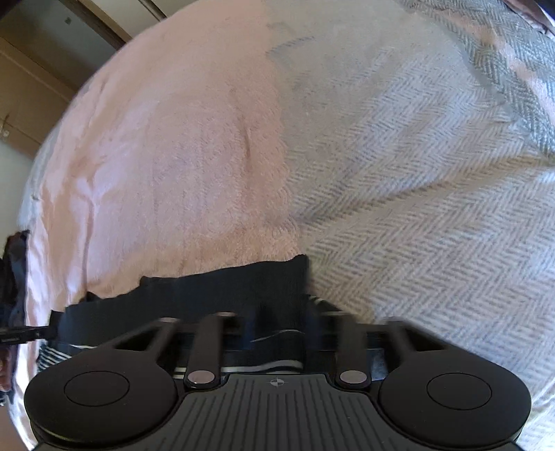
Question: Please compute the straight-line distance between the surface at (404, 409) and the surface at (82, 281). A rough figure will do.
Answer: 41 cm

Question: closer to camera: the surface at (82, 281) or the surface at (404, 409)?
Answer: the surface at (404, 409)

Question: Tell me the distance between the camera and the surface at (196, 357). A rough figure will do.
Answer: 7 cm

Question: Please report the distance between the lens and the surface at (171, 434). A rough figure will do.
Answer: 4 cm

Question: Give me the direct distance from the surface at (196, 357) to the surface at (171, 434). A rough figure will do.
Answer: 3 cm

